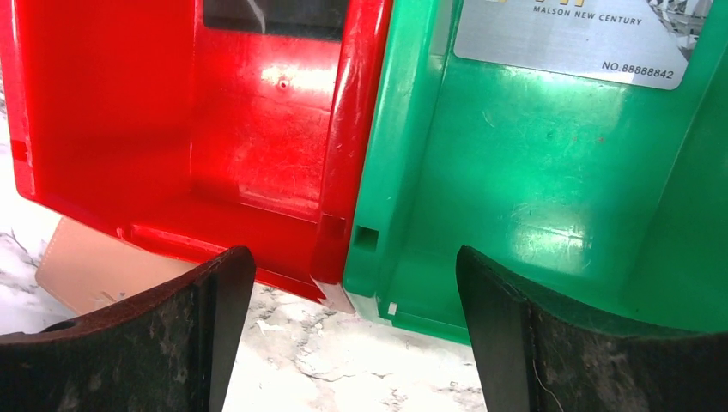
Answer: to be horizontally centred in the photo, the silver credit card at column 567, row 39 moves left.
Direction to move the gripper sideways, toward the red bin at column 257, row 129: left.
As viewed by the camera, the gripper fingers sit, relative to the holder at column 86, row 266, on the right.
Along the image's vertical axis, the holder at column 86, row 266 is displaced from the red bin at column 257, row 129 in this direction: down.
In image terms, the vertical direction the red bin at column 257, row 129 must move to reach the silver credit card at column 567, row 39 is up.
